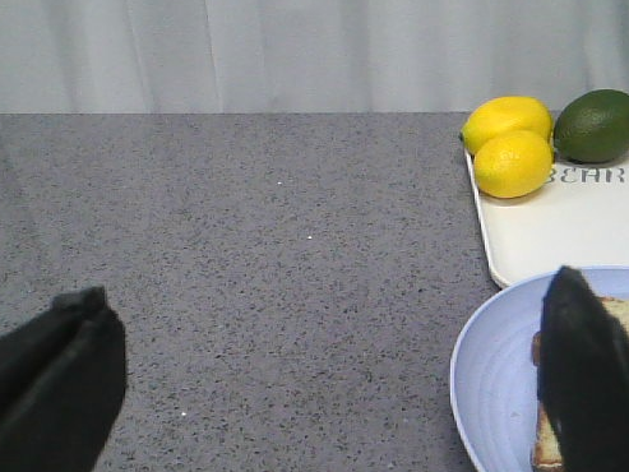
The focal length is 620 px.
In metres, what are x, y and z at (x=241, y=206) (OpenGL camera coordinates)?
(-0.065, 0.027, -0.567)

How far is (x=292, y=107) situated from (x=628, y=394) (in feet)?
2.277

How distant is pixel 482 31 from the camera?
0.681 meters

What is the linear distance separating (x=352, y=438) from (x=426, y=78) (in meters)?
0.487

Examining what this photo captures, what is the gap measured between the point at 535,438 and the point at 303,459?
12.2cm

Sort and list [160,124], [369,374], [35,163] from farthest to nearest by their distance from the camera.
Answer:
[160,124]
[35,163]
[369,374]

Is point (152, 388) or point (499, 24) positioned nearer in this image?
point (152, 388)

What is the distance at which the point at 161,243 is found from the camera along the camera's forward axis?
0.524 metres

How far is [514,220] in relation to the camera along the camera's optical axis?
514 millimetres

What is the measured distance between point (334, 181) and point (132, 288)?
216mm

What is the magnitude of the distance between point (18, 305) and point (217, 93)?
1.209 feet

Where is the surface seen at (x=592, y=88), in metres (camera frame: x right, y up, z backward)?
(0.323, 0.171, -0.706)

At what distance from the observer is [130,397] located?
15.00 inches

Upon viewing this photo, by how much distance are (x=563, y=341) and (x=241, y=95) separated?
2.246 feet

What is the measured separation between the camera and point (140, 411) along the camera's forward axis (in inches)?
14.61

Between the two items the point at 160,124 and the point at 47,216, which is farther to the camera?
the point at 160,124

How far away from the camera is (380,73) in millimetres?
717

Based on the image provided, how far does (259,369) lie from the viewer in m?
0.393

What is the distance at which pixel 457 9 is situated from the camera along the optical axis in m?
0.670

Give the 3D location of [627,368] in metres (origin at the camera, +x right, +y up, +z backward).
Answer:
(0.040, -0.017, -0.080)

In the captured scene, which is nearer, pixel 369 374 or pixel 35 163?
pixel 369 374

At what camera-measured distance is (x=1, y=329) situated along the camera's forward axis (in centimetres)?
44.3

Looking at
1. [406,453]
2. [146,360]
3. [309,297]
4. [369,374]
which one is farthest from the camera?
[309,297]
